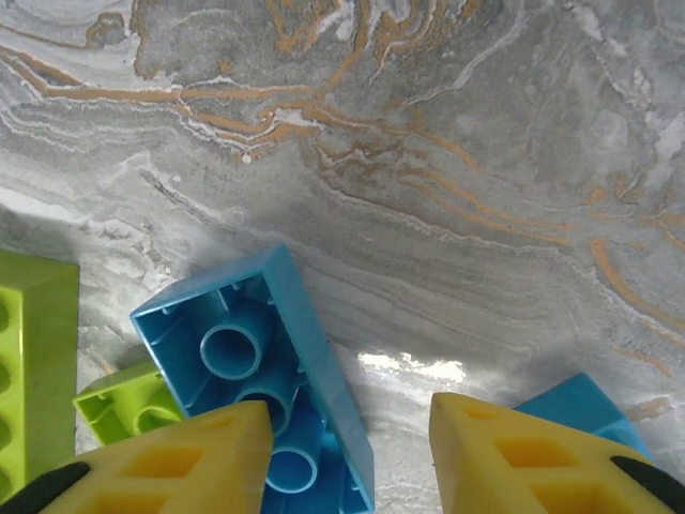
The range from the camera to the lime brick @ 36,365 is 0.100 m.
The z-distance from the camera to the spot at pixel 289,84 is 0.094 m.
The image puts the upturned light blue brick @ 257,365 at a depth of 0.085 m.
The distance separating the lime brick @ 36,365 and the spot at pixel 61,210 is roughly 0.039 m.
